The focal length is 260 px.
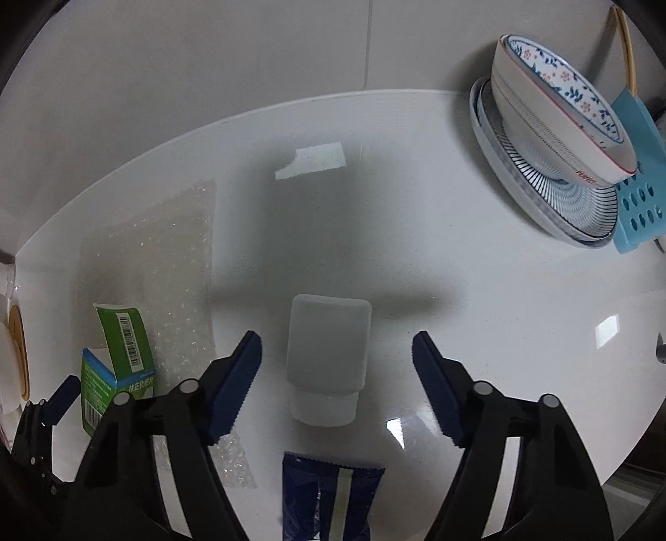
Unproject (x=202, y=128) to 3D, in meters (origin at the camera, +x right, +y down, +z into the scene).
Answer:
(-0.131, -0.137, 0.193)

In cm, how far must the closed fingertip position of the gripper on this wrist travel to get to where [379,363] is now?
4.0

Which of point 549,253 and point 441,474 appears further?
point 549,253

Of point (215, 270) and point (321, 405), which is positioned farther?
point (215, 270)

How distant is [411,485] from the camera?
132 mm

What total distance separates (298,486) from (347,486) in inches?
1.25

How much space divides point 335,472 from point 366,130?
10.04 inches

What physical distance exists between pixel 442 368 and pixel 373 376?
3.02 inches

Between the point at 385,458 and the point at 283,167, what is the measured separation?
22.3 centimetres

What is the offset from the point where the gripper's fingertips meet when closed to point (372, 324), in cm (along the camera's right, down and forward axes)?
(2.0, -0.3, 2.8)

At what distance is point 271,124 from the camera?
0.19 metres

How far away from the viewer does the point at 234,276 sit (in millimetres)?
165

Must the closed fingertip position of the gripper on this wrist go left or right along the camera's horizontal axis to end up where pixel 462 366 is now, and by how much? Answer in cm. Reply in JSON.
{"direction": "right", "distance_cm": 4.4}

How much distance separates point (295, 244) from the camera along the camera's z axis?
0.17m

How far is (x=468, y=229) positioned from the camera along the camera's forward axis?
0.17m

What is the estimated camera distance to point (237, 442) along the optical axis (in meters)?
0.14

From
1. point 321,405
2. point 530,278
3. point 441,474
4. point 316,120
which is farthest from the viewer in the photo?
point 316,120

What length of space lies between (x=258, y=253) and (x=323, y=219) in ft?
0.16

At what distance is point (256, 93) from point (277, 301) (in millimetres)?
176

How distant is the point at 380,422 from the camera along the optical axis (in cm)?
14.4

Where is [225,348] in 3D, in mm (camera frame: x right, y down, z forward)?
(-76, 52, 156)

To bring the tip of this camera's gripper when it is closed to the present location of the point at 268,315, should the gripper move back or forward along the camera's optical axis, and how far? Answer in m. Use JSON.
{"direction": "forward", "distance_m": 0.031}

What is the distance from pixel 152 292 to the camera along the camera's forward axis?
163 millimetres

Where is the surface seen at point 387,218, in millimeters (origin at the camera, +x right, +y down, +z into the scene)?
(33, -36, 172)

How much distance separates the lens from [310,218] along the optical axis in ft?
0.57

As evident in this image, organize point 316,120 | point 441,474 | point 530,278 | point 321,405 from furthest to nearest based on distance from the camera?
point 316,120, point 530,278, point 441,474, point 321,405

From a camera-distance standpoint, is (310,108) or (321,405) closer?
(321,405)
